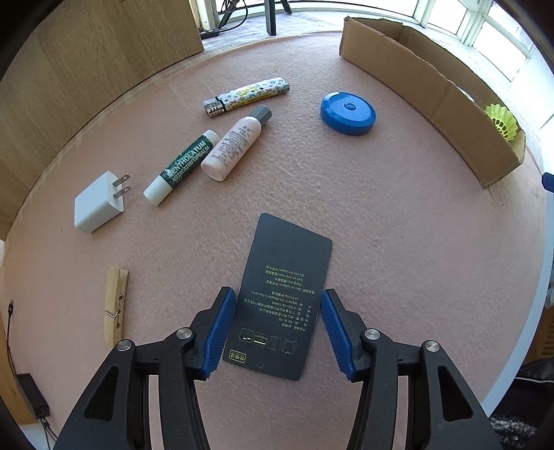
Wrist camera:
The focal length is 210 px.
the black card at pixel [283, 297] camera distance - 12 centimetres
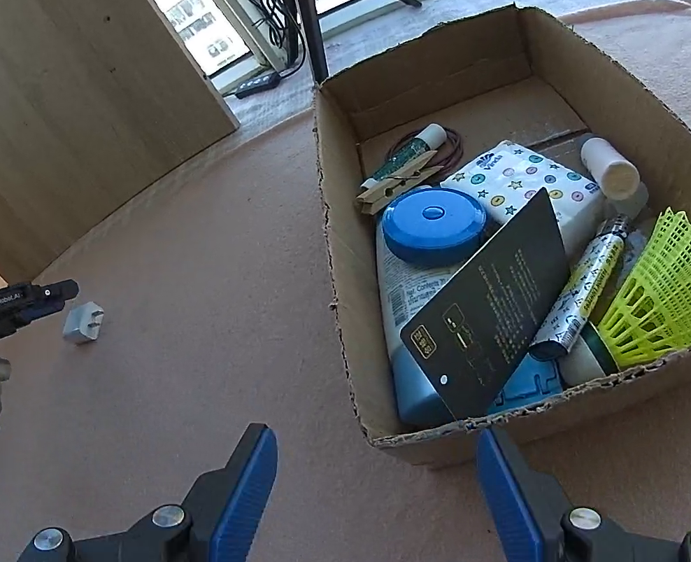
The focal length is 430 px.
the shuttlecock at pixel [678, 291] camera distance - 12 centimetres
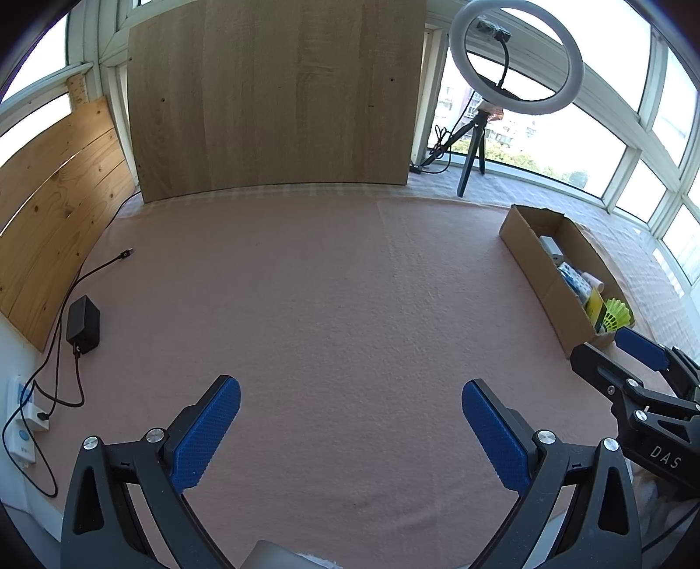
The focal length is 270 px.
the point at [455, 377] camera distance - 26 centimetres
